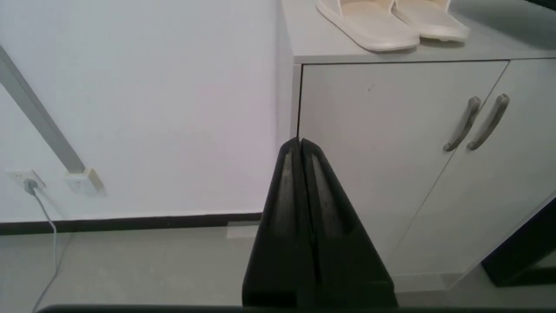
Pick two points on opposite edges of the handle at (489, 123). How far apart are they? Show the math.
Real size ≈ 6.3 cm
Opposite edges: (473, 150), (507, 95)
Apparent size = √((507 - 473)² + (150 - 95)²) = 65 px
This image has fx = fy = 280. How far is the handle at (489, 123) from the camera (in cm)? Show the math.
Depth = focal length · real size / apparent size = 280 · 6.3 / 65 = 27.1 cm
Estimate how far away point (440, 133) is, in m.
0.287
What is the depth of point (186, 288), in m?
0.615
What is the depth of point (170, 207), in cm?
65.2
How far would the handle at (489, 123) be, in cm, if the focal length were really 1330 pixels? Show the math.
Depth = focal length · real size / apparent size = 1330 · 6.3 / 65 = 128.9 cm
